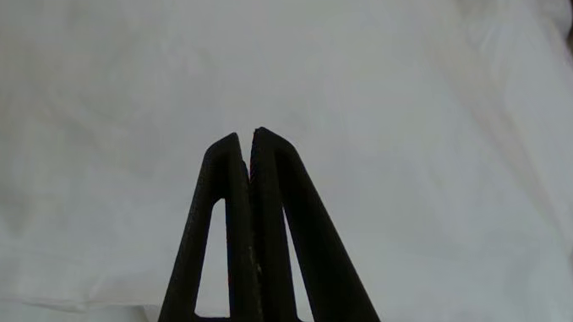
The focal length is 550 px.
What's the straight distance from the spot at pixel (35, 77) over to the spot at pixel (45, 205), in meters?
0.046
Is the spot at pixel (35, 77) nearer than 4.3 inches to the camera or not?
Nope.
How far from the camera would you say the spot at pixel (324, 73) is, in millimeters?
258
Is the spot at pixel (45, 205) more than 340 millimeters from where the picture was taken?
Nope.
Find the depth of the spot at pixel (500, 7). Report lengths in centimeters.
66.4
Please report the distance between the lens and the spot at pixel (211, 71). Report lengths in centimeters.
21.6
